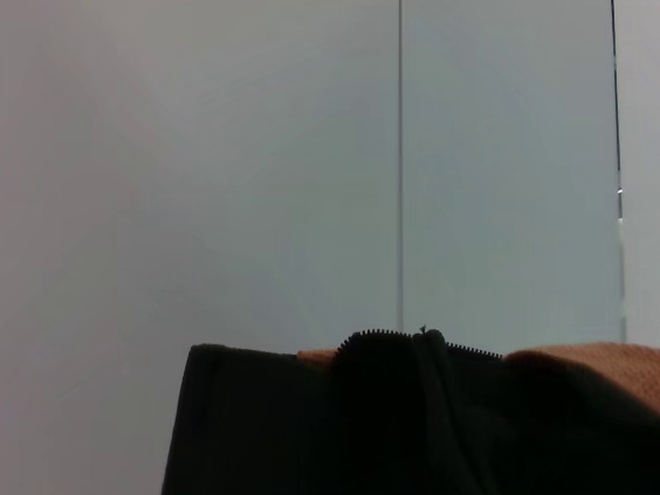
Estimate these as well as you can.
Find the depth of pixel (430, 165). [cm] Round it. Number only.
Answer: 71
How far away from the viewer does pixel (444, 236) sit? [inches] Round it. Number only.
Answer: 28
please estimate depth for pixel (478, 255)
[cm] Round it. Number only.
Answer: 75
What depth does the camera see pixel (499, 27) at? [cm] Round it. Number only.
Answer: 81
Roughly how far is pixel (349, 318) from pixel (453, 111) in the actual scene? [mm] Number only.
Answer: 265
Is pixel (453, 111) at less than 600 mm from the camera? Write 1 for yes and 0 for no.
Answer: 0
